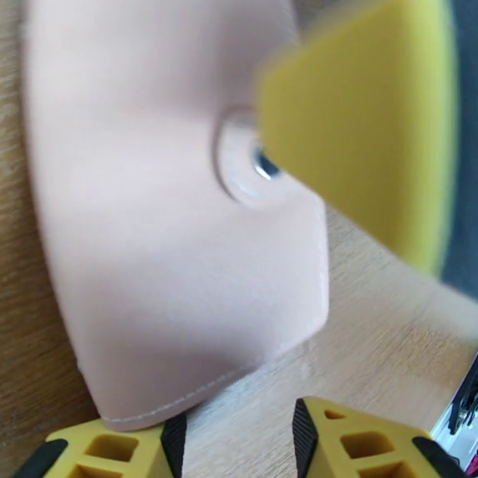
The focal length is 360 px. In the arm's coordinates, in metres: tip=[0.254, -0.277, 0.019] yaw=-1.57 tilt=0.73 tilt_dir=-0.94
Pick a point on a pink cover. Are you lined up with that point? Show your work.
Pink cover: pixel (186, 260)
Going straight down, the gripper lands at: (228, 388)
Error right in the picture ≈ -0.018 m
Error up in the picture ≈ 0.043 m
Picture right, in the arm's axes = (cos(yaw), sin(yaw)) = (cos(-1.57), sin(-1.57)) = (0.001, -1.000)
Picture up, in the arm's axes = (-sin(yaw), cos(yaw)) = (1.000, 0.001)
Move = error right · picture right + error up · picture up = -0.018 · (0.001, -1.000) + 0.043 · (1.000, 0.001) = (0.043, 0.018) m
Goal = tip + move = (0.254, -0.277) + (0.043, 0.018) = (0.297, -0.259) m
Distance to move = √(0.043² + 0.018²) = 0.047 m
Lined up (within 0.02 m)? 0.047 ≥ 0.02, so no
